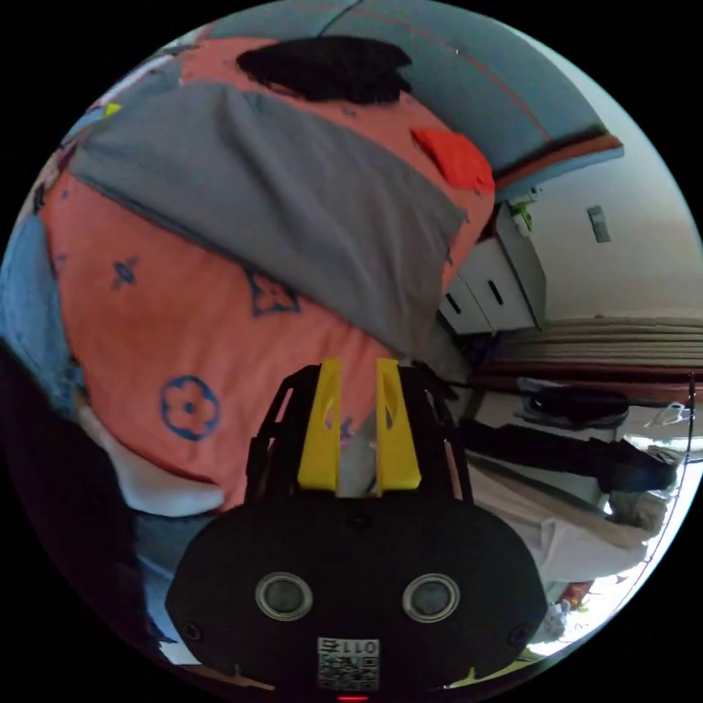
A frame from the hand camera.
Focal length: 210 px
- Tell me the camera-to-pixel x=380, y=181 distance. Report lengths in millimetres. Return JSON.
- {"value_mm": 279}
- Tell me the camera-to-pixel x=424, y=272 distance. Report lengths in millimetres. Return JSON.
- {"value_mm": 313}
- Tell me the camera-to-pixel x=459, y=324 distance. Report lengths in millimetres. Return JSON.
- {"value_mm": 1154}
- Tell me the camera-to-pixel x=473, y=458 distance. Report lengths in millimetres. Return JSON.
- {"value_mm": 620}
